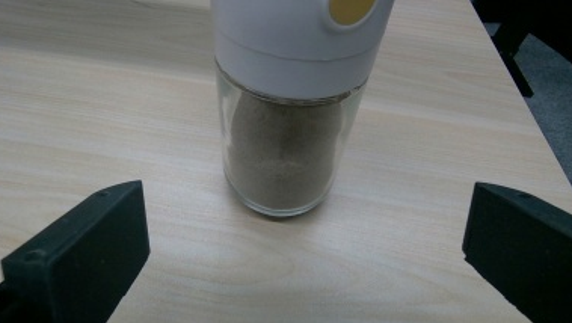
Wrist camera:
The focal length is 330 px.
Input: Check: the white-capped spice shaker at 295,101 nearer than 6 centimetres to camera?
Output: no
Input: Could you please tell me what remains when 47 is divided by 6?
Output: A remainder of 5.
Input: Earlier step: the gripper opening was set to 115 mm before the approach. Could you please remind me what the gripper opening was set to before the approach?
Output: The gripper opening was set to 115 mm.
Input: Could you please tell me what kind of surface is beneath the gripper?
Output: A light wood-grain tabletop.
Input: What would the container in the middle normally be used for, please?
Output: Storing and dispensing seasoning or powder.
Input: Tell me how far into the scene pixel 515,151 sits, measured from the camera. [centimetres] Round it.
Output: 22 centimetres
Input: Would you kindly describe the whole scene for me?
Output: A clear container with a white top, holding a grayish-brown powder, stands on a pale wood-grain table. Two dark gripper fingers reach in from the lower left and lower right, on either side of it. A bit of dark floor is visible past the table's edge at the upper right.
